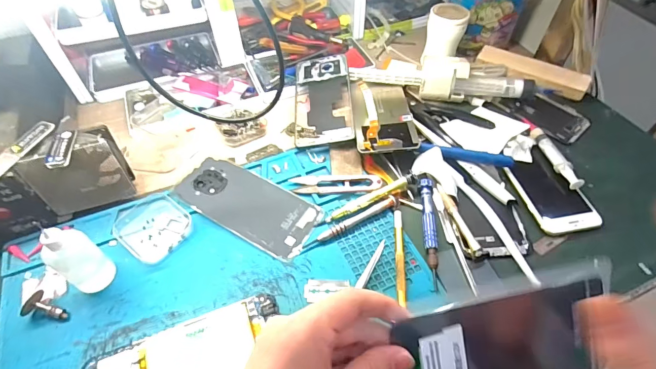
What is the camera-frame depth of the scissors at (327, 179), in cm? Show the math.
Opposite edges: (292, 182), (383, 180)
True span across the view ≈ 10.3 cm
Span in pixels = √((383 − 292)² + (182 − 180)²) = 91 px
Focal length ≈ 370 px
Distance from the camera = focal length × true span / span in pixels = 370 × 10.3 / 91 = 41.9 cm
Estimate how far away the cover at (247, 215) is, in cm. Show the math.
Opposite edges: (192, 172), (307, 238)
True span across the view ≈ 14.7 cm
Span in pixels = √((307 − 192)² + (238 − 172)²) = 133 px
Distance from the camera = focal length × true span / span in pixels = 370 × 14.7 / 133 = 40.9 cm
